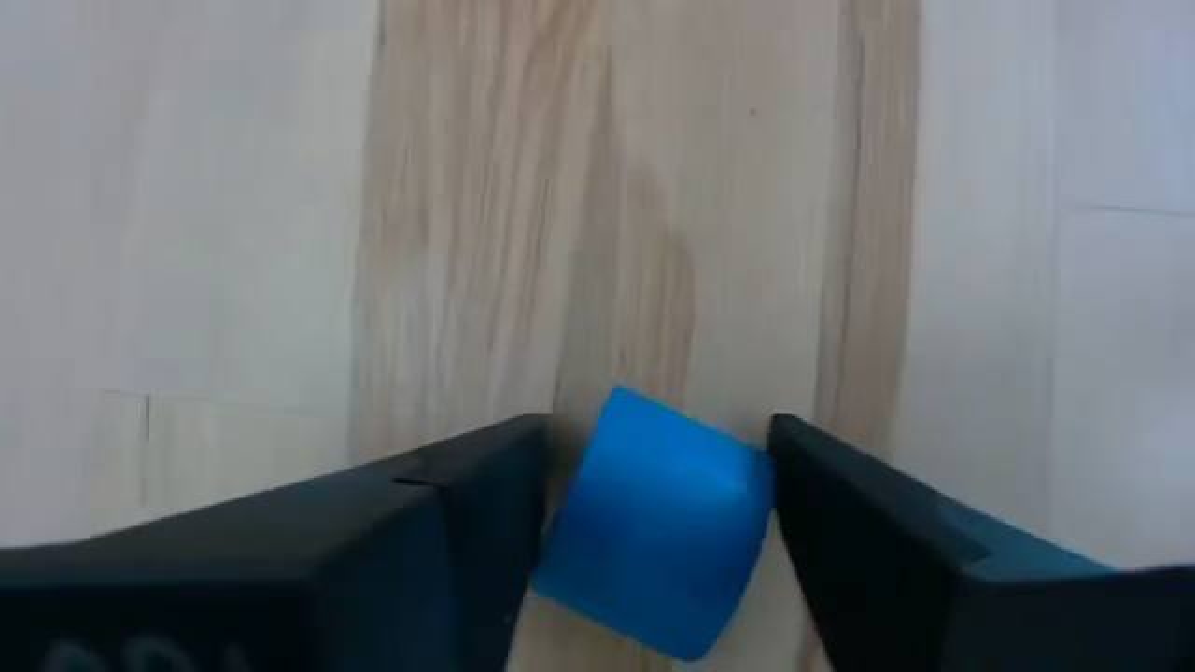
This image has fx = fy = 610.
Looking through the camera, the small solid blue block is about 86 millimetres away.
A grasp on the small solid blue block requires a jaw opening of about 28 millimetres.
